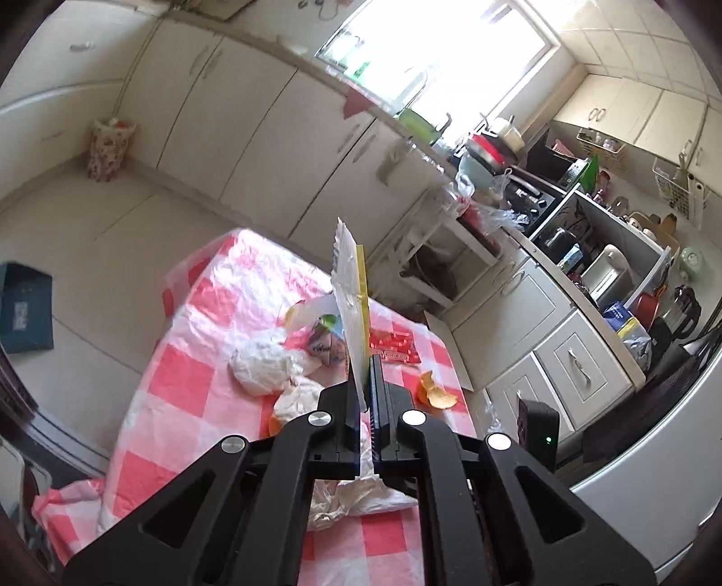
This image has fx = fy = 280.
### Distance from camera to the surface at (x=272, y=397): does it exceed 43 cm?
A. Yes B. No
B.

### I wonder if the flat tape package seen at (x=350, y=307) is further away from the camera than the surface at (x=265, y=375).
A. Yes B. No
B.

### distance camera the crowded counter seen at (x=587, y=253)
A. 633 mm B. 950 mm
B.

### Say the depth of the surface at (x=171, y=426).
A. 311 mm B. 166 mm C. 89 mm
B.

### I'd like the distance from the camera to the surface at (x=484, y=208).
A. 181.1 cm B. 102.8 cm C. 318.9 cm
B.

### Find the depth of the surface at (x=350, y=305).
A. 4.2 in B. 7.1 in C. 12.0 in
A.

